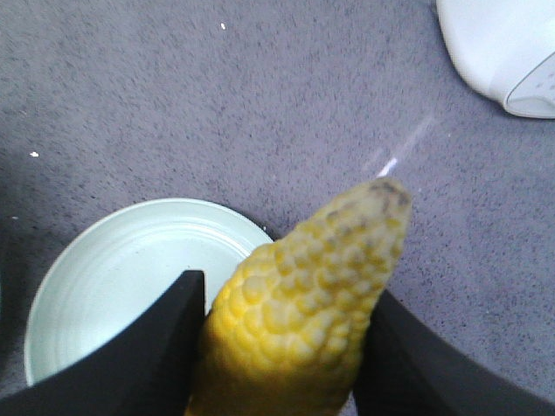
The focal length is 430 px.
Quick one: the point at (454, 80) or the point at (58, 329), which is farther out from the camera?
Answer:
the point at (454, 80)
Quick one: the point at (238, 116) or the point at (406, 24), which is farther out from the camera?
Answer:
the point at (406, 24)
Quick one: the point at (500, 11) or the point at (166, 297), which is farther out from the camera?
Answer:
the point at (500, 11)
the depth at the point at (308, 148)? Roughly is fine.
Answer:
424 mm
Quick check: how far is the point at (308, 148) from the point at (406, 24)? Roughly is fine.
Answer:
213 mm
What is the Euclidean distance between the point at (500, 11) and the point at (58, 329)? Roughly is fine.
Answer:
457 mm
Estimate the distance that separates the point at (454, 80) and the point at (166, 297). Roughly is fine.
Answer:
473 mm
